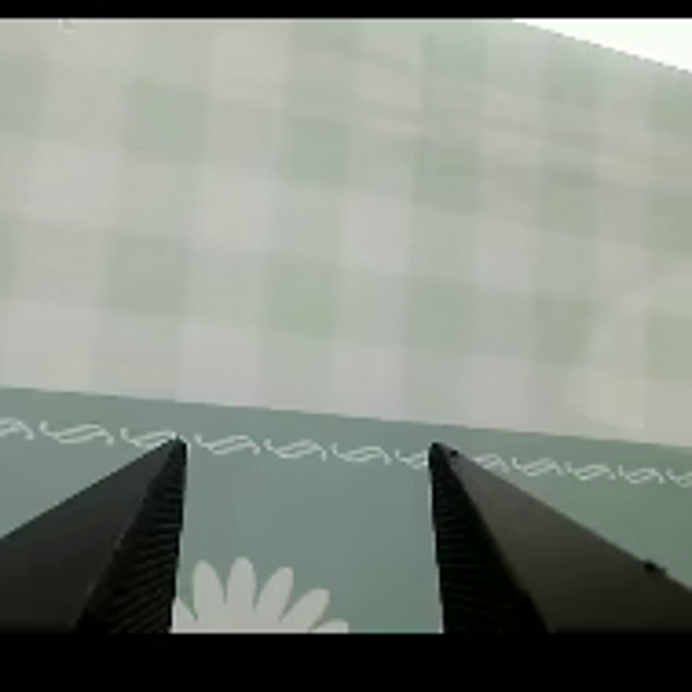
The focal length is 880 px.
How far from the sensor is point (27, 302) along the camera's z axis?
0.388m

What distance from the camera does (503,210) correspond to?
1.611 feet

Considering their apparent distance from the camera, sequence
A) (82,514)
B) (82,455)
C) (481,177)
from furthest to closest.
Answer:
(481,177) → (82,455) → (82,514)

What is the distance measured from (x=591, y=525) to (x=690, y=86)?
285 millimetres

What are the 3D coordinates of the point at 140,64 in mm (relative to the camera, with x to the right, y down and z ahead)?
(-100, -137, 425)

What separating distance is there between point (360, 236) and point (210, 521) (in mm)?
163

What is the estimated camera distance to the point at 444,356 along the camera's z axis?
46.4 centimetres

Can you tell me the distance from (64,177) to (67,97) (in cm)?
4.0

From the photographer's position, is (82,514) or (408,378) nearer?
(82,514)

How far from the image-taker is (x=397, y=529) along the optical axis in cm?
44.0

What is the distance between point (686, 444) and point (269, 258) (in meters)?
0.268

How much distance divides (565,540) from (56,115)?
14.78 inches

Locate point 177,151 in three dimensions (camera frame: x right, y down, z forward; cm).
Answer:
(-8.2, -9.4, 42.5)

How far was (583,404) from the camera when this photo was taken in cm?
49.3

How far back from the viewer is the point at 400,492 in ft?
1.456

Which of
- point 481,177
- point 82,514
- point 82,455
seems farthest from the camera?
point 481,177

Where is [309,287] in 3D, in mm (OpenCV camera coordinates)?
(-18, -29, 441)

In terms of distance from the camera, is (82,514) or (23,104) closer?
(82,514)

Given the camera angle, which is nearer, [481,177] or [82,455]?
[82,455]

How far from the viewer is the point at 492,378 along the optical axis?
47.3 cm

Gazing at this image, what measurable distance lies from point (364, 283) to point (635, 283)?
173 millimetres

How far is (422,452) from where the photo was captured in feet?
1.481

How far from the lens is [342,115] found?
0.462 m
